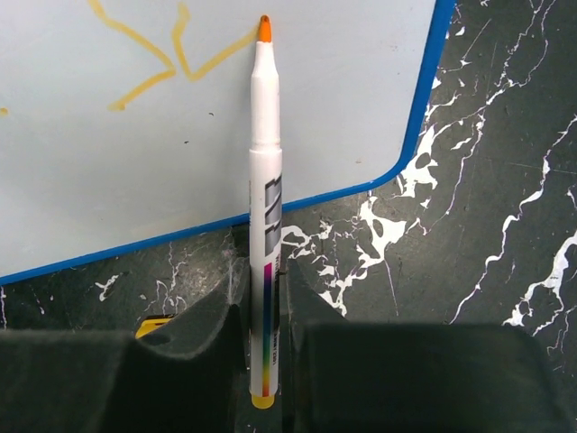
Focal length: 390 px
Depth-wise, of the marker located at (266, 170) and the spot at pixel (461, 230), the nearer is the marker located at (266, 170).
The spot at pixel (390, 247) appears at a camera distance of 210 millimetres.
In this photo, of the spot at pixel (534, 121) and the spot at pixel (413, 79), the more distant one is the spot at pixel (534, 121).
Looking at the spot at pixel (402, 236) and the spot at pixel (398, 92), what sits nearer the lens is the spot at pixel (398, 92).
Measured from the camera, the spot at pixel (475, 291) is 213 millimetres away.
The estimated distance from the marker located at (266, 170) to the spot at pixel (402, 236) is 120 millimetres.
